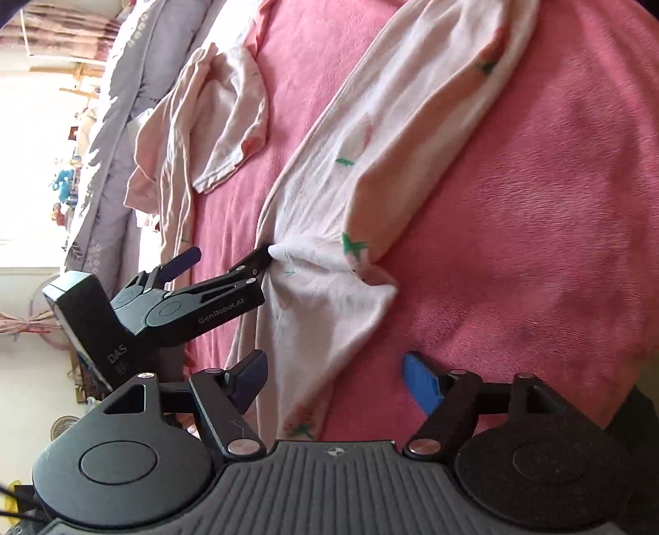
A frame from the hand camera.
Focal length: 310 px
How far from the point at column 342, row 38 is the point at column 531, row 169, in millimeters? A rough figure will do. Leave out the unit. Answer: 208
Please report the distance between the lens and the point at column 175, row 182. Give it in millimeters. A rough figure will do. Leave out the unit. Answer: 376
How much distance lies between the point at column 232, row 231 and the point at column 261, row 137, point to point, in millimeters? A rough figure will do. Leave out the unit. Answer: 99
depth of the point at column 342, row 38
Give it in millimeters. A rough figure will do. Leave out the unit. Answer: 205
between the point at column 531, row 169 and the point at column 314, row 270 which is further from camera Answer: point at column 314, row 270
how far is the point at column 223, row 282 from the point at column 314, row 270 in real life
Give it in millimeters. A rough figure will do. Leave out the unit. Answer: 73
